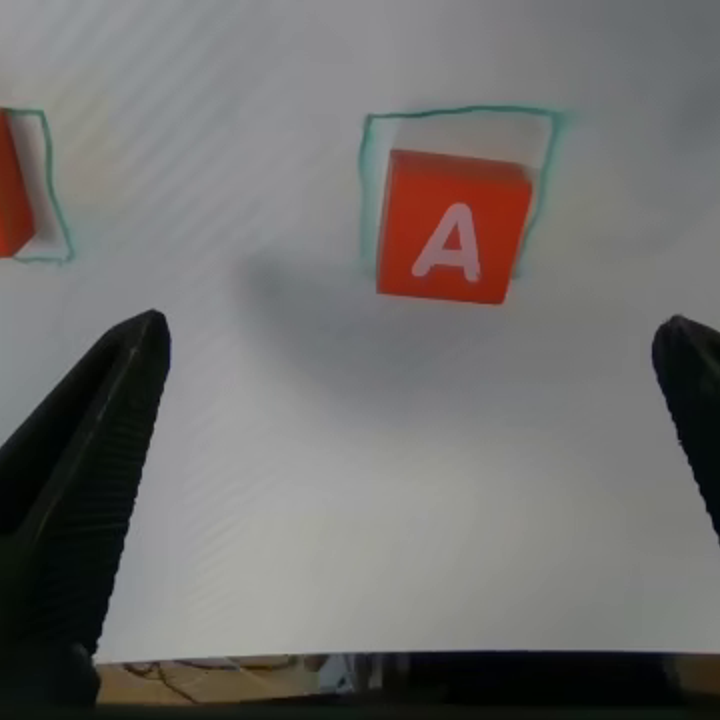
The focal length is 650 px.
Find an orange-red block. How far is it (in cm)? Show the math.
Position in the image: (459, 199)
Opposite edges: (446, 298), (463, 159)
Size in the image = sqrt((463 - 446)^2 + (298 - 159)^2) = 140 px
Actual size ≈ 3.0 cm
Depth = focal length * actual size / size in the image = 650 * 3.0 / 140 = 13.9 cm
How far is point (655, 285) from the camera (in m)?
0.163
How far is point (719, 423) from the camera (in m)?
0.104
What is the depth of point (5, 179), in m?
0.139
